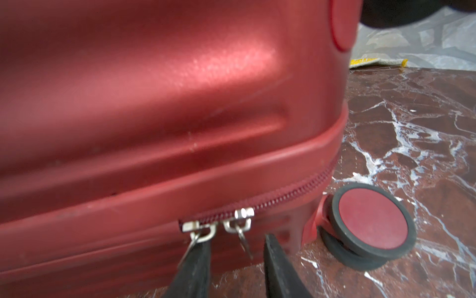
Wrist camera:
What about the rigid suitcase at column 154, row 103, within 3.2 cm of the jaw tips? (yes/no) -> no
